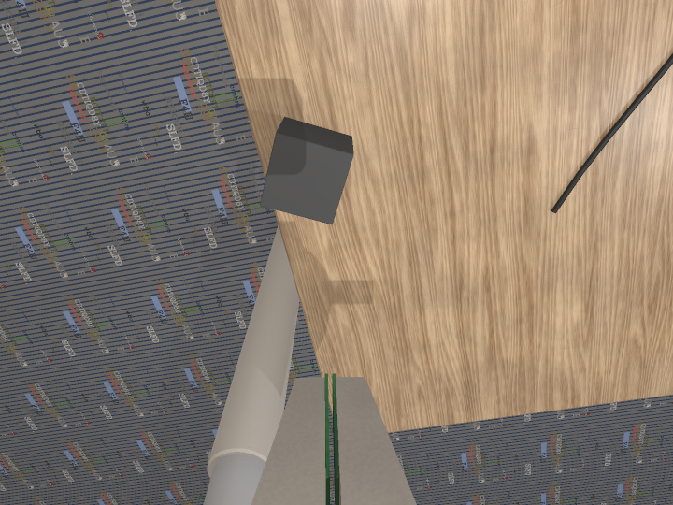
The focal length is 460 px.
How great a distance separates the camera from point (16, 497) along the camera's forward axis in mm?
1850

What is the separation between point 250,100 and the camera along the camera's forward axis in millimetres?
411

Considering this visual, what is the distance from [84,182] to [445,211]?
111.4cm

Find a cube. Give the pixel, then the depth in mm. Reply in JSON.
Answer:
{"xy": [307, 170], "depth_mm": 374}

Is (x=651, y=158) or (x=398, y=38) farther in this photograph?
(x=651, y=158)

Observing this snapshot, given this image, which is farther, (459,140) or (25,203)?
(25,203)

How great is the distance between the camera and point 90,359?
151.7 cm

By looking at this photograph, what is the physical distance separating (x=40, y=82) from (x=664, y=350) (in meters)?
1.352

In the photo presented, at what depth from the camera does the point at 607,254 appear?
1.573ft

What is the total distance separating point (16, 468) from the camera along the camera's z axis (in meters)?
1.770

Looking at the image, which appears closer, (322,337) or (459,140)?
(459,140)

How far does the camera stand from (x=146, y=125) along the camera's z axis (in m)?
1.165

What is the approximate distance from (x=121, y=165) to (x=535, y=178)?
1093 mm

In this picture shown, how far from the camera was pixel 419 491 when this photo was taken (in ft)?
5.941

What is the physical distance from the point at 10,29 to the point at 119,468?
151.8cm

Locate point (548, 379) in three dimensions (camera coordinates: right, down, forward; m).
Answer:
(0.256, 0.153, 0.558)

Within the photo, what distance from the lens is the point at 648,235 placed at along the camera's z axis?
469 mm

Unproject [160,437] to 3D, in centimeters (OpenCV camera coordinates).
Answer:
(-64.4, 67.4, 168.3)
